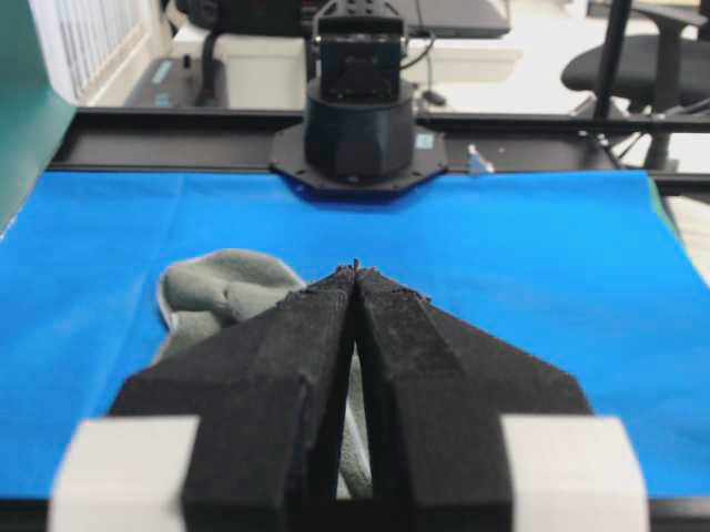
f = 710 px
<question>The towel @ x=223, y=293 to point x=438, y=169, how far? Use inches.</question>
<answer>Approx. 12.8in</answer>
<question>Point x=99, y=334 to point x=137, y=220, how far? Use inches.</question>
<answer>Approx. 7.4in</answer>
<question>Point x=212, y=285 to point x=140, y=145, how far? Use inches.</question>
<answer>Approx. 14.4in</answer>
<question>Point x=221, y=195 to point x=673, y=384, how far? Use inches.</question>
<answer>Approx. 18.7in</answer>
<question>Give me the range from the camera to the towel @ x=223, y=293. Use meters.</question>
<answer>Approx. 0.571m</answer>
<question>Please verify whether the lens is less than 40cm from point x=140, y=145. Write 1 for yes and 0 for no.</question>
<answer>0</answer>
